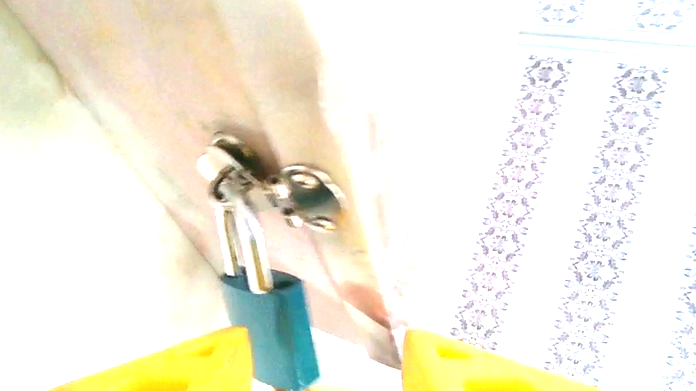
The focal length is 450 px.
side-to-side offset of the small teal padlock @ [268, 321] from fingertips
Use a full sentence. To be in line with the small teal padlock @ [268, 321], the fingertips should slide 1.3 cm left.
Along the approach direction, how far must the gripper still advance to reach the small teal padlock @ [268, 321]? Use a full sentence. The approach depth from the fingertips to the small teal padlock @ [268, 321] is about 0.5 cm.
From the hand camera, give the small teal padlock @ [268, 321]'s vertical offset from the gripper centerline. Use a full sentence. In the gripper's own frame, the small teal padlock @ [268, 321]'s up/down displacement from the approach line is 0.3 cm up.
